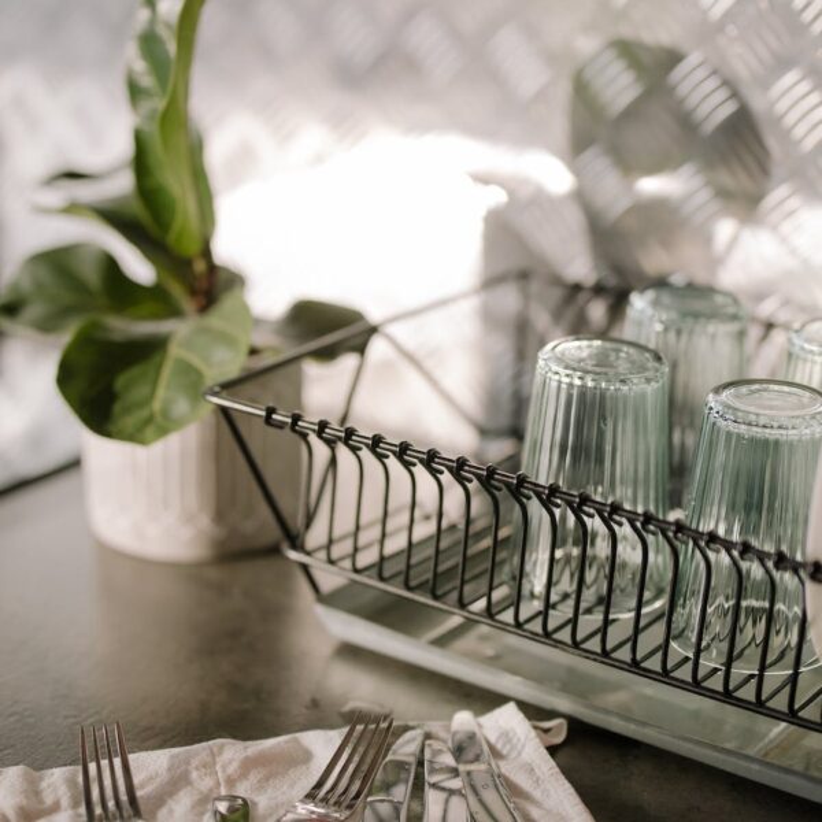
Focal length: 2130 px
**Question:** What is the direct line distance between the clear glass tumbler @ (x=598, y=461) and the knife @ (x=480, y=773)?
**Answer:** Approx. 15.5 centimetres

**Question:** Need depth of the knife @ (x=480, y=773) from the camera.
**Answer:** Approx. 91.2 centimetres

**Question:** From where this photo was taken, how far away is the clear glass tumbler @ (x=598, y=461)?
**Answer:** Approx. 97.0 centimetres

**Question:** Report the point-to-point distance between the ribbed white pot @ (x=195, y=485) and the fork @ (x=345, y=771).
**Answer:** Approx. 25.4 centimetres

